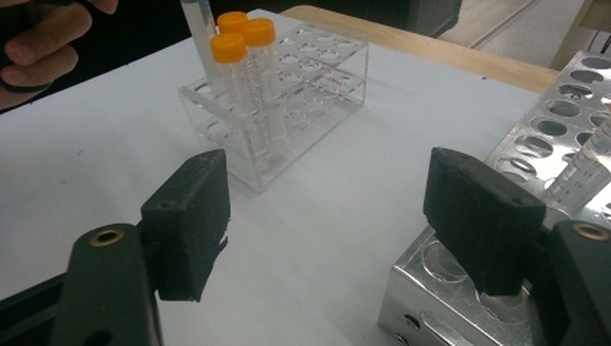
| width of the orange cap at pixel (x=228, y=45) | 0.019 m. |
| the orange cap at pixel (x=228, y=45) z-depth | 0.184 m. |
